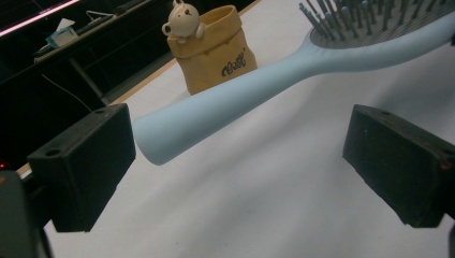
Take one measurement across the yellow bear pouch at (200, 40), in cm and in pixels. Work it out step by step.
True size ≈ 7.6 cm
Edge pixels: (172, 52), (242, 23)
Size in the image = sqrt((242 - 172)^2 + (52 - 23)^2) = 76 px
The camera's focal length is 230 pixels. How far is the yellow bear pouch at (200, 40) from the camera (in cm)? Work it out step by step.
Distance from the camera = focal length * true size / size in the image = 230 * 7.6 / 76 = 23.0 cm
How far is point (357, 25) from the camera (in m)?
0.121
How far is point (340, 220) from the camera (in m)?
0.120
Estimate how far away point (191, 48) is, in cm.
21.6
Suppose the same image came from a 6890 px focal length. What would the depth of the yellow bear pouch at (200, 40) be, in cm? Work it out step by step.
Distance from the camera = focal length * true size / size in the image = 6890 * 7.6 / 76 = 689.0 cm
